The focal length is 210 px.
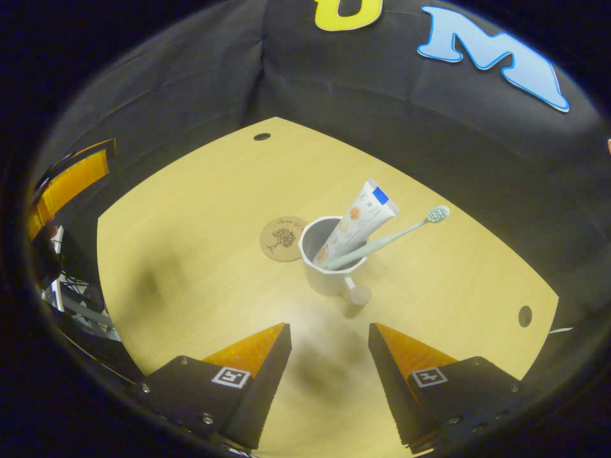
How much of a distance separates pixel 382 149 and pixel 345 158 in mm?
139

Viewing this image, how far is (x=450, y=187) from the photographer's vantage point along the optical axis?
42.0cm

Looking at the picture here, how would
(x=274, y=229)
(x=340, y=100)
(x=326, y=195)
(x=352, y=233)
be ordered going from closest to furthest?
1. (x=352, y=233)
2. (x=274, y=229)
3. (x=326, y=195)
4. (x=340, y=100)

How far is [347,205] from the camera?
0.383 meters

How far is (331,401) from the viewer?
0.555 ft

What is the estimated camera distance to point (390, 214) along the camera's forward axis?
16.7cm

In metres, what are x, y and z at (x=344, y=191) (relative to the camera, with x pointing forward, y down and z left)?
(0.409, -0.088, -0.076)

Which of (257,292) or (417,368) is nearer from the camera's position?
(417,368)

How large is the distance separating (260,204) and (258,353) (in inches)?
13.11

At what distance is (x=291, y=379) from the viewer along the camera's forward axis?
0.194 meters

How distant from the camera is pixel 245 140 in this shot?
598 mm

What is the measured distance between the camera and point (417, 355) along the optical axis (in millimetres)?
79

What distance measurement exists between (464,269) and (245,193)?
0.449 meters

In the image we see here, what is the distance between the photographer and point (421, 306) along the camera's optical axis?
246 millimetres

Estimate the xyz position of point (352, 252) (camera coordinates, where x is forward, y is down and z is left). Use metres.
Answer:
(0.199, 0.025, -0.046)

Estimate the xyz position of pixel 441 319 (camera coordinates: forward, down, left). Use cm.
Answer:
(22.8, 14.4, -19.4)

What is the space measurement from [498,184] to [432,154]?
0.182m

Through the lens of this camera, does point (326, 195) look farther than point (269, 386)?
Yes

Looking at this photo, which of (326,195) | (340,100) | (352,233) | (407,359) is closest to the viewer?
(407,359)

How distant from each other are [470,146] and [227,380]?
0.543 metres

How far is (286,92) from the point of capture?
661mm

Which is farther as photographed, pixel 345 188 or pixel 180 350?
pixel 345 188

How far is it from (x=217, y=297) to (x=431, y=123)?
587 millimetres
